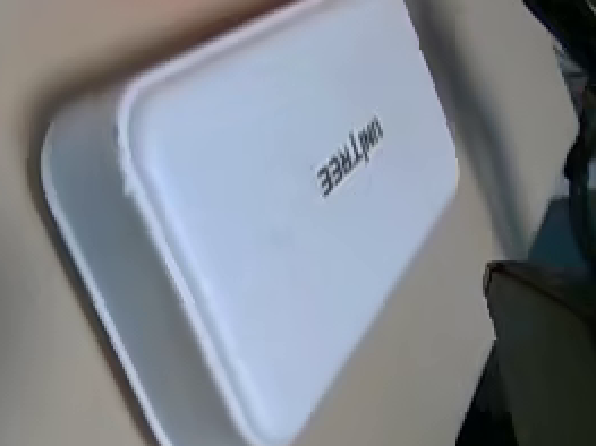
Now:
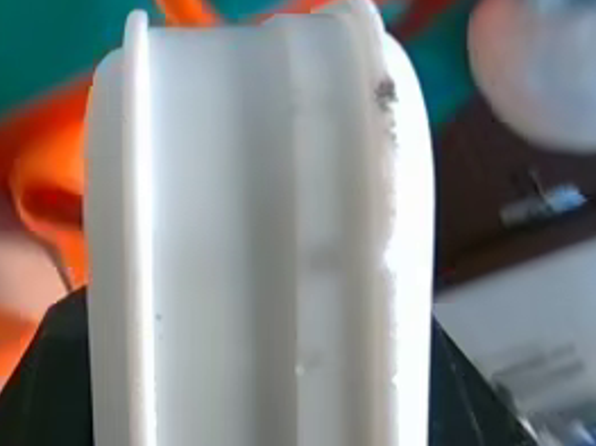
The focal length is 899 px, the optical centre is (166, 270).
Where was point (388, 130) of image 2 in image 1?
moved
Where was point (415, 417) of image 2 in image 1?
moved
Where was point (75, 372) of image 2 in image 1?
on the gripper
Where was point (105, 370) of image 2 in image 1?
moved
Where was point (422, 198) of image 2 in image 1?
moved
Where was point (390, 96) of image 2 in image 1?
moved
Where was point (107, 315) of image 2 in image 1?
moved
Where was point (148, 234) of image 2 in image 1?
moved
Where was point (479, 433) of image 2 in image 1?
on the gripper
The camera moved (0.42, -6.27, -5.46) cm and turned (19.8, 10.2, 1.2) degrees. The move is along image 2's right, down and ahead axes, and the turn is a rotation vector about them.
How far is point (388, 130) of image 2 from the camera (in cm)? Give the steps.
Same point in image 1: it moved, so can't triangulate
Estimated depth ≈ 7.3 cm
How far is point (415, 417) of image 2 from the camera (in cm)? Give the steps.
Same point in image 1: it moved, so can't triangulate
Estimated depth ≈ 7.4 cm
